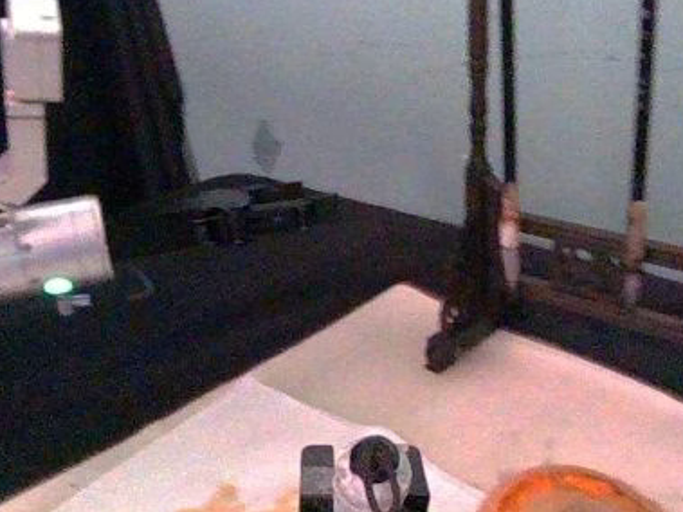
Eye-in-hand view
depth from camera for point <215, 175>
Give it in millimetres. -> That's 1078 mm.
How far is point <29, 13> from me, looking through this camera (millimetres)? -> 337 mm or so.
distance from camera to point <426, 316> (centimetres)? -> It's 57.2 cm away.
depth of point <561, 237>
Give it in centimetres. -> Roughly 44.6 cm.
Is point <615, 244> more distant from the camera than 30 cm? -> yes
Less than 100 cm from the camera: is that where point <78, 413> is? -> yes
